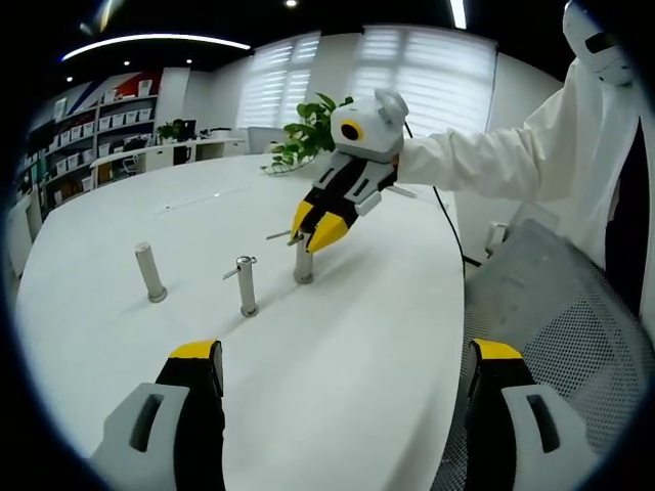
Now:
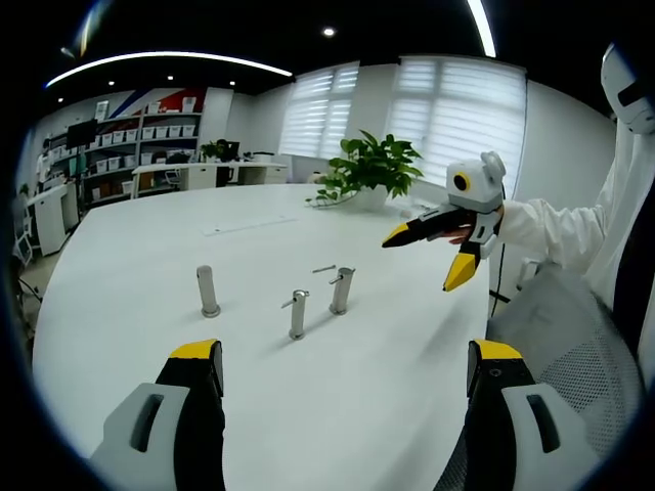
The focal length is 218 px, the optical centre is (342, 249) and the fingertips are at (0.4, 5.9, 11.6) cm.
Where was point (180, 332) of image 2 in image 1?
[130, 323]
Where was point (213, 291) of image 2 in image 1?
[155, 271]
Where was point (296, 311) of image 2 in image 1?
[243, 282]
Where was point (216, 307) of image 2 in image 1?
[162, 290]
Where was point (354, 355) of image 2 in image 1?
[319, 329]
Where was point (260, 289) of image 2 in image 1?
[208, 264]
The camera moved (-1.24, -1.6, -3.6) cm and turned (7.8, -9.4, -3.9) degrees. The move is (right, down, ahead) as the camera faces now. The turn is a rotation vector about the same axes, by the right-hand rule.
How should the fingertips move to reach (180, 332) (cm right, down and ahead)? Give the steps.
Match in image 1: (130, 323)
Lens distortion: too large to triangulate
Depth ≈ 18.9 cm
Right of the camera ≈ -18.9 cm
Down from the camera ≈ 9.7 cm
Offset = (right, down, depth) − fingertips = (-18.9, 9.7, 18.9) − (0.4, 5.9, 11.6) = (-19.3, 3.8, 7.3) cm
Between the fingers? no
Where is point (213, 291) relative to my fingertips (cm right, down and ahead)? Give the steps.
Match in image 1: (155, 271)
Lens distortion: too large to triangulate
Depth ≈ 22.7 cm
Right of the camera ≈ -15.6 cm
Down from the camera ≈ 5.0 cm
Offset = (right, down, depth) − fingertips = (-15.6, 5.0, 22.7) − (0.4, 5.9, 11.6) = (-16.0, -0.9, 11.1) cm
Between the fingers? no
